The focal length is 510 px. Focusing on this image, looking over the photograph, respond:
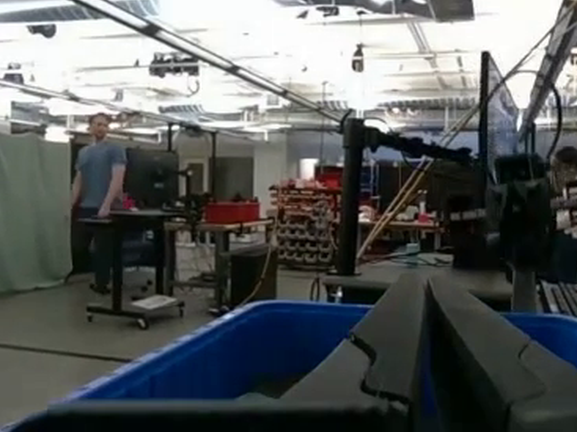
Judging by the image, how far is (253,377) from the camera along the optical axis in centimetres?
66.4

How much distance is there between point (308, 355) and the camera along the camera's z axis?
2.256ft

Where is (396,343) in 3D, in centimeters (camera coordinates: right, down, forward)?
(1.6, 1.8, 7.2)

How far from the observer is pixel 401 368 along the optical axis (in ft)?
0.211

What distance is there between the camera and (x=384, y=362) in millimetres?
66

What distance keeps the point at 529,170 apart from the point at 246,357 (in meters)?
0.410

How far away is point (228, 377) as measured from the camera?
0.616 m

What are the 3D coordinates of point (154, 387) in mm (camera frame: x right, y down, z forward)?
(-122, 161, 507)

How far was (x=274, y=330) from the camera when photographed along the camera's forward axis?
704 mm

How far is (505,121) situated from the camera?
1.248 metres

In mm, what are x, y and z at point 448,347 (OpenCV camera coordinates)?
(26, 22, 80)

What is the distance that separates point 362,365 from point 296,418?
32 mm

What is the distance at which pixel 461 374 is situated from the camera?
0.073m

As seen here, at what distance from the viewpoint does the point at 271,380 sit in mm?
679
